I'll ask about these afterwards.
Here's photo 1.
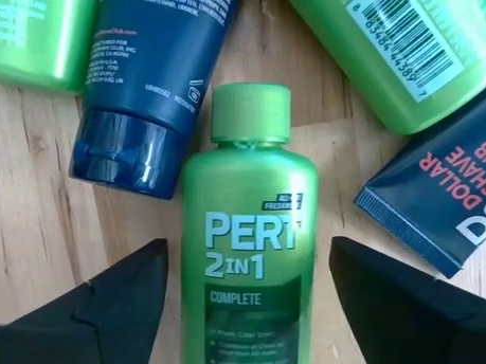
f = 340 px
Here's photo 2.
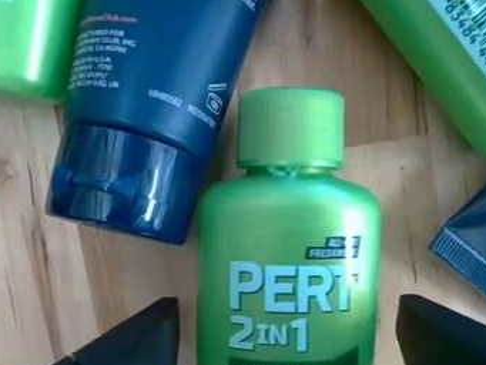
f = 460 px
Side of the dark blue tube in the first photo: left.
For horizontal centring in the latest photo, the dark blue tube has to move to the right.
